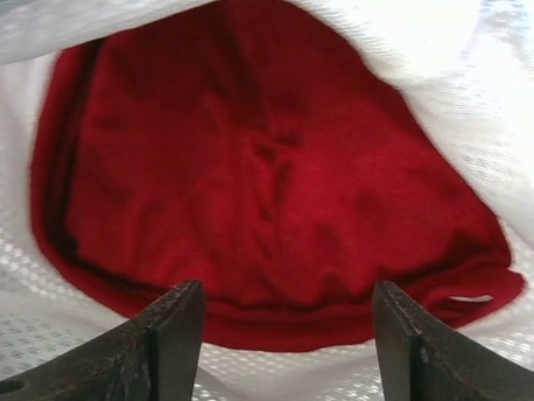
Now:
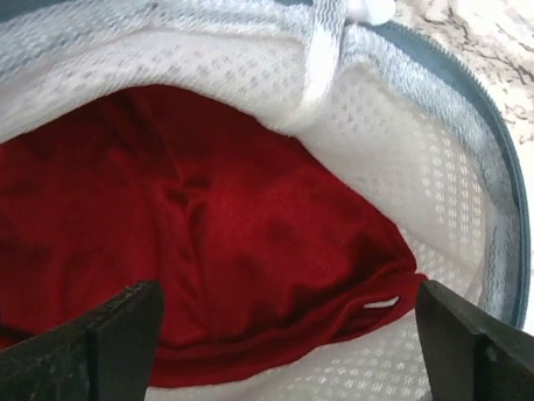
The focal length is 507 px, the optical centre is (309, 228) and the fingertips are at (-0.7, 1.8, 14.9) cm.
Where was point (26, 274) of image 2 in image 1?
[107, 209]
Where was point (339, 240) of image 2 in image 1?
[431, 222]
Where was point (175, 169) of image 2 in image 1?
[267, 122]
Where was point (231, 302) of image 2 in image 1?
[305, 270]
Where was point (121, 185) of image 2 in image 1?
[211, 131]
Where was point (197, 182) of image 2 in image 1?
[288, 138]
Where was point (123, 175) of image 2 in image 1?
[214, 122]
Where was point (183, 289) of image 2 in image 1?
[258, 249]
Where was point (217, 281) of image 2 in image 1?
[293, 247]
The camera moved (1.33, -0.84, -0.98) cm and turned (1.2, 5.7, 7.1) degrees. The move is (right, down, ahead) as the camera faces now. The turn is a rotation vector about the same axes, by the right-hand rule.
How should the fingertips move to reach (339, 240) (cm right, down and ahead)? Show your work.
In image 1: (431, 222)
Lens distortion: small
Corrected for the turn = (431, 222) rotated by (-1.2, -5.7, -7.1) degrees = (378, 221)
Parallax in x = 378 - 339 = 39 px
Pixels from centre = 378 - 309 = 69 px
Depth = (focal length * move right - pixels from centre * move ahead) / parallax = (507 * 1.33 - 69 * (-0.98)) / 39 = (674.31 - (-67.62)) / 39 = 741.93 / 39 = 19.0 cm
Right of the camera = (x - centre x) * depth / focal length = (339 - 309) * 19.0 / 507 = 1.1 cm
Down from the camera = (y - centre y) * depth / focal length = (240 - 228) * 19.0 / 507 = 0.4 cm
Offset = (right, down, depth) - fingertips = (1.1, 0.4, 19.0) - (-0.7, 1.8, 14.9) = (1.8, -1.4, 4.1) cm
Between the fingers? no
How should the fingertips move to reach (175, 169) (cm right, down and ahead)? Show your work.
In image 1: (267, 122)
Lens distortion: small
Corrected for the turn = (267, 122) rotated by (-1.2, -5.7, -7.1) degrees = (204, 141)
Parallax in x = 204 - 175 = 29 px
Pixels from centre = 204 - 309 = -105 px
Depth = (focal length * move right - pixels from centre * move ahead) / parallax = (507 * 1.33 - (-105) * (-0.98)) / 29 = (674.31 - 102.9) / 29 = 571.41 / 29 = 19.7 cm
Right of the camera = (x - centre x) * depth / focal length = (175 - 309) * 19.7 / 507 = -5.2 cm
Down from the camera = (y - centre y) * depth / focal length = (169 - 228) * 19.7 / 507 = -2.3 cm
Offset = (right, down, depth) - fingertips = (-5.2, -2.3, 19.7) - (-0.7, 1.8, 14.9) = (-4.5, -4.1, 4.8) cm
Between the fingers? no
